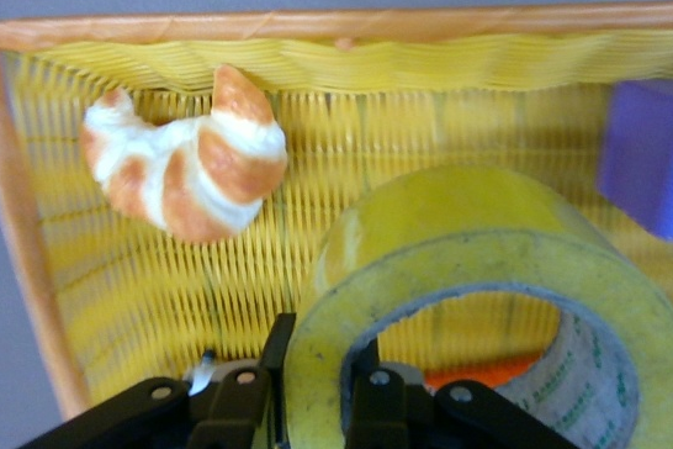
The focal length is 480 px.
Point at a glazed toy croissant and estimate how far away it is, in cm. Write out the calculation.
Pixel: (191, 167)
Edge pixels: (95, 181), (286, 138)
Size in pixels = sqrt((286 - 95)**2 + (181 - 138)**2) = 196 px
True size ~ 9.8 cm
Depth = focal length * true size / size in pixels = 480 * 9.8 / 196 = 24.0 cm
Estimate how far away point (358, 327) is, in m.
0.121
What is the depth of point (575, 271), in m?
0.112
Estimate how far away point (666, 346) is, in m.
0.117
